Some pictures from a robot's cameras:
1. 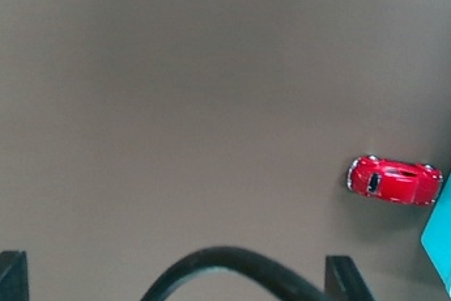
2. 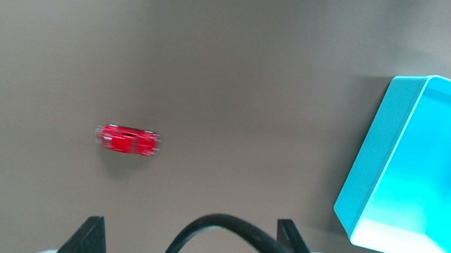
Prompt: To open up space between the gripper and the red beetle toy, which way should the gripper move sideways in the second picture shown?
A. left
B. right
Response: B

